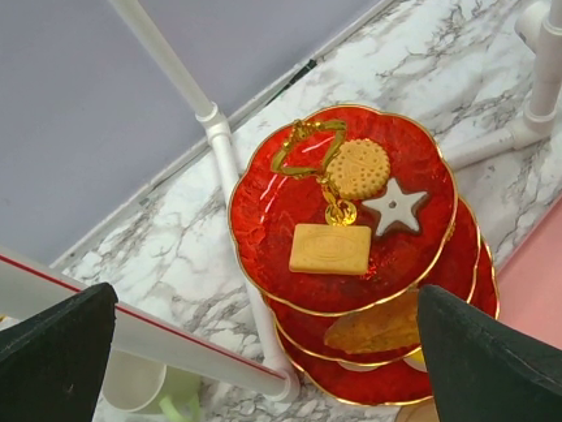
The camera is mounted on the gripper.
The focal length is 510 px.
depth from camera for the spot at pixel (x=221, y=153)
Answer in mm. 693 mm
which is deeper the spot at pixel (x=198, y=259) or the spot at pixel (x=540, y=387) the spot at pixel (x=198, y=259)
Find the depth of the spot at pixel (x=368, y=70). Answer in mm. 703 mm
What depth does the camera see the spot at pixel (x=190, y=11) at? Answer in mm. 606 mm
